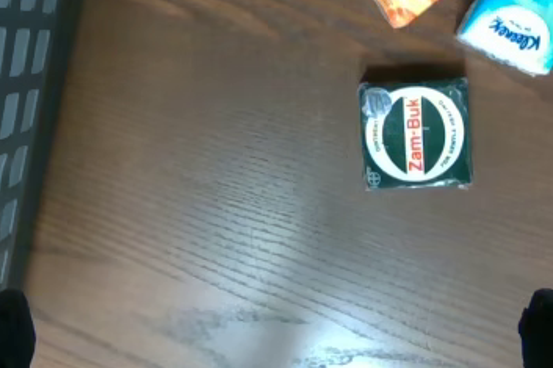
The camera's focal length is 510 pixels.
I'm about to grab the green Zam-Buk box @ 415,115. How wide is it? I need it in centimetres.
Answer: 6.0 centimetres
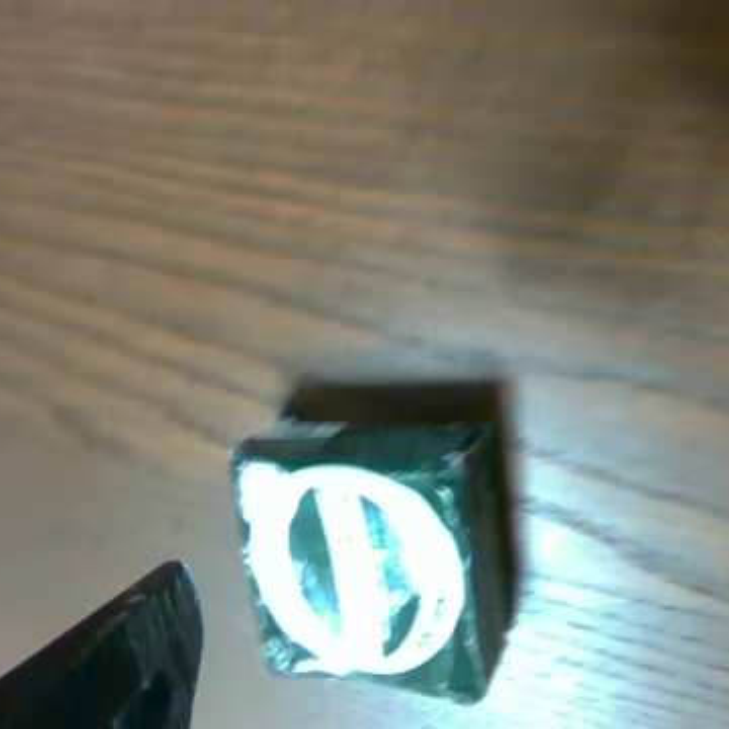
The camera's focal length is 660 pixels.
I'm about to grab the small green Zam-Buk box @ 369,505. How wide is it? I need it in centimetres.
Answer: 6.5 centimetres
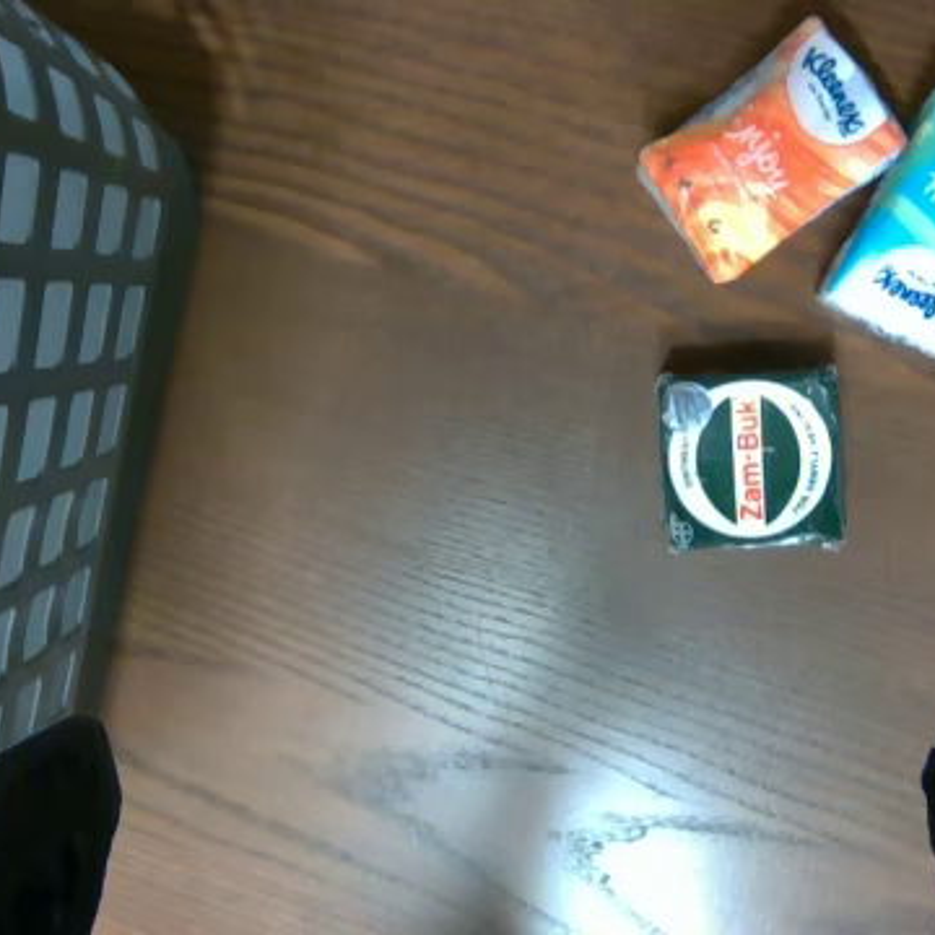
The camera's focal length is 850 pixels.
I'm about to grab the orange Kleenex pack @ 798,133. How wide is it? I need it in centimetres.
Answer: 5.0 centimetres
